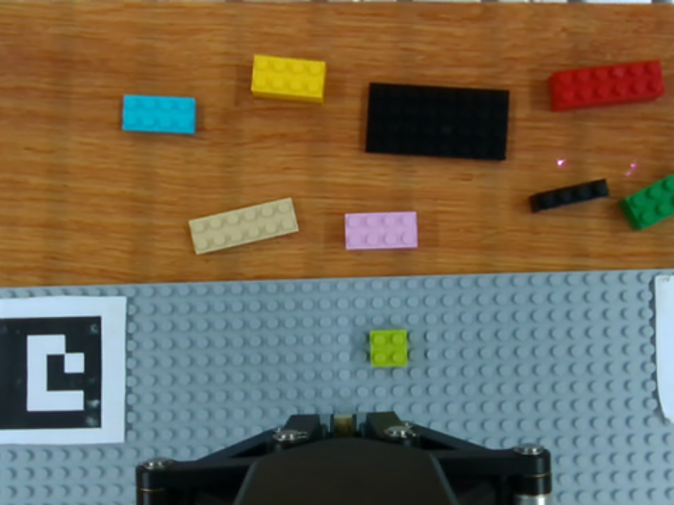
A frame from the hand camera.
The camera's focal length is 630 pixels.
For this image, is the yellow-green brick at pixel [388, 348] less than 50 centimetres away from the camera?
yes
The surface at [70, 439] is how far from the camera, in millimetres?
It's about 286 millimetres away.
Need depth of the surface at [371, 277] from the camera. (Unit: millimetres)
Somewhere near 290 millimetres.
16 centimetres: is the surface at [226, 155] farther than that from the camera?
yes
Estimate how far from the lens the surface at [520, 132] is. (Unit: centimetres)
29.2 centimetres.
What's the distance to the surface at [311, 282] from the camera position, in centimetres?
That's 28.7 centimetres.
